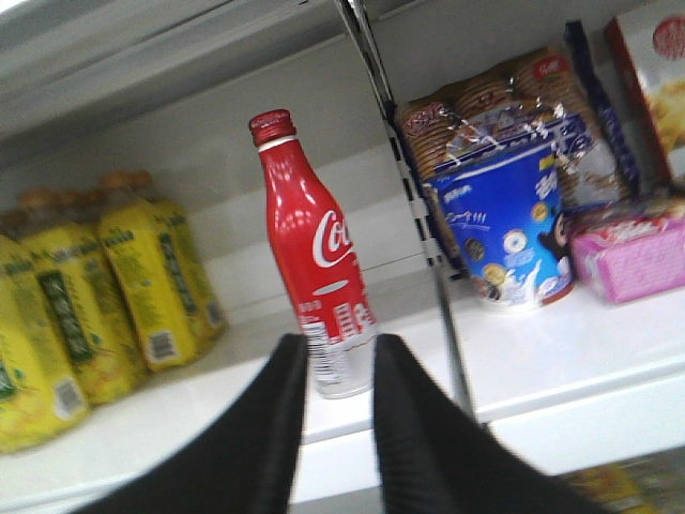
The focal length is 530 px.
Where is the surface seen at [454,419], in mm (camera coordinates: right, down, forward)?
(16, 28, 84)

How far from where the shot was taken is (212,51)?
0.507 metres

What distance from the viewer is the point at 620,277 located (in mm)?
332

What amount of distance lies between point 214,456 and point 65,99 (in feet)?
1.627

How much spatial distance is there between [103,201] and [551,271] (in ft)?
1.455

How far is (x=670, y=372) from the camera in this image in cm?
24.8

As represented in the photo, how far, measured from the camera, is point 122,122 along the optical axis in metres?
0.646

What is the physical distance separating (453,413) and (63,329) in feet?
1.556

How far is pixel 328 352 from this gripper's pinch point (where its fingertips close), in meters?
0.224

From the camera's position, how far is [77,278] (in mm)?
483

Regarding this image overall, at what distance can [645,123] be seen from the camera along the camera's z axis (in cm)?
52.8

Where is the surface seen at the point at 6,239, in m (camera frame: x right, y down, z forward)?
(-0.289, -0.001, 0.452)

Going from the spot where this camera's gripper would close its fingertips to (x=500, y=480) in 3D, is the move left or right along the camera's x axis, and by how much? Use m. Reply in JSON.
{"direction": "right", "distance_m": 0.018}

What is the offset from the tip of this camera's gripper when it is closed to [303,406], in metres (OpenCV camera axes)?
(-0.009, 0.003, -0.015)

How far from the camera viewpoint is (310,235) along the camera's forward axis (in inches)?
12.67

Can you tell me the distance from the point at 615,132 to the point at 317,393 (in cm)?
38.2

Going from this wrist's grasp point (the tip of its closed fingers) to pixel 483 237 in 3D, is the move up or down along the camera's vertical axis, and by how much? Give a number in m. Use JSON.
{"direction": "up", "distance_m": 0.032}

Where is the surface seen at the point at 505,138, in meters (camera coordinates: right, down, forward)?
(0.146, -0.094, 0.499)

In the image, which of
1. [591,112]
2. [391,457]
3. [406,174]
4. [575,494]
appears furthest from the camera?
[406,174]

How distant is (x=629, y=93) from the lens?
54.0 cm

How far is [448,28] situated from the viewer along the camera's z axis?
1.861 feet

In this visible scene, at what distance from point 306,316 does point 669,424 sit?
0.645 feet

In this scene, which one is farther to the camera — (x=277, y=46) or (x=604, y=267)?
(x=277, y=46)

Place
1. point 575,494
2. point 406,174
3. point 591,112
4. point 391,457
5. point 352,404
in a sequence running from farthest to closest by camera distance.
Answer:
point 406,174 → point 591,112 → point 352,404 → point 391,457 → point 575,494

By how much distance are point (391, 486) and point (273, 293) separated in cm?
57.4

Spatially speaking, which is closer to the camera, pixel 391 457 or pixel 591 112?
pixel 391 457

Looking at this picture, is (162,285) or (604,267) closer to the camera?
(604,267)
